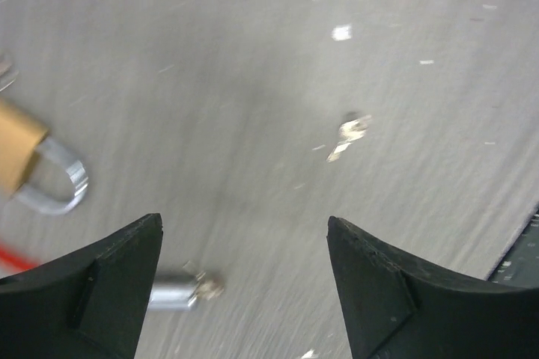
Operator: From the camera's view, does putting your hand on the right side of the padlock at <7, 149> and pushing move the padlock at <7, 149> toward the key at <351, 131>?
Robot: no
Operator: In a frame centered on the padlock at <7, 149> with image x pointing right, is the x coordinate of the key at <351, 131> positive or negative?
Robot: positive
